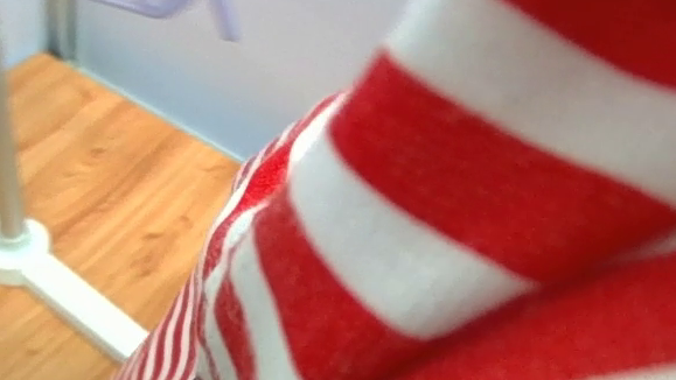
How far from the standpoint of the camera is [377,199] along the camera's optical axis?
0.059 meters

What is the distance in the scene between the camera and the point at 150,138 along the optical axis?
812 mm

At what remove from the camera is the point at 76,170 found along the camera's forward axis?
0.755 m

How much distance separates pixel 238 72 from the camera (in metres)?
0.807

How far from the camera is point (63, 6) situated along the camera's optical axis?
2.793 feet

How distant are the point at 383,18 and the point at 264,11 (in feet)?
0.421

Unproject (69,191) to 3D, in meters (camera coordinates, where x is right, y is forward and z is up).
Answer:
(-0.265, 0.735, -0.002)

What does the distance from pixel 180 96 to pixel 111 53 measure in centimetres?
10.1

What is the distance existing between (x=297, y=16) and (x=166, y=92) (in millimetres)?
219

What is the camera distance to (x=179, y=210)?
75.5cm

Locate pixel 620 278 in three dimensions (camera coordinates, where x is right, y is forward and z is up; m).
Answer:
(0.020, 0.055, -0.006)

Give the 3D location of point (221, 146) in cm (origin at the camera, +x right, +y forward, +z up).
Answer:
(-13.1, 84.6, 4.9)

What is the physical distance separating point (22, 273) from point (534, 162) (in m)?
0.652

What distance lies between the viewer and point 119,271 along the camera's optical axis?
0.688m

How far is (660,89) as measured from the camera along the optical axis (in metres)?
0.053

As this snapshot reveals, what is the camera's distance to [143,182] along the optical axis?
76.7cm

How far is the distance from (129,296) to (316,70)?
11.21 inches
